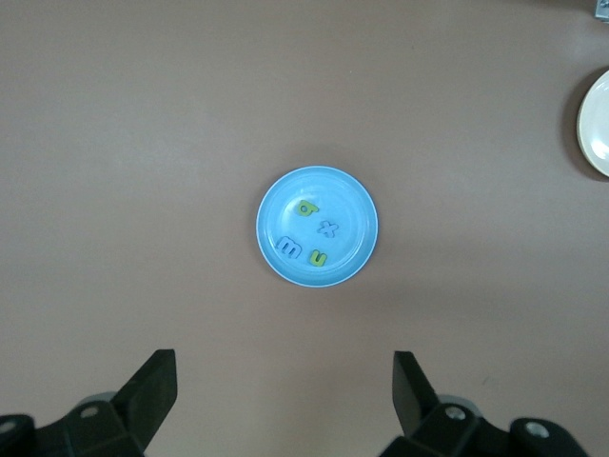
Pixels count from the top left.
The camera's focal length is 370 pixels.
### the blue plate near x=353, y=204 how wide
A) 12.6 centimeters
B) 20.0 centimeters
B)

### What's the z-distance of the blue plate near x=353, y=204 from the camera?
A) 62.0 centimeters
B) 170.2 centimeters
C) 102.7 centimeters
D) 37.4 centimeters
A)

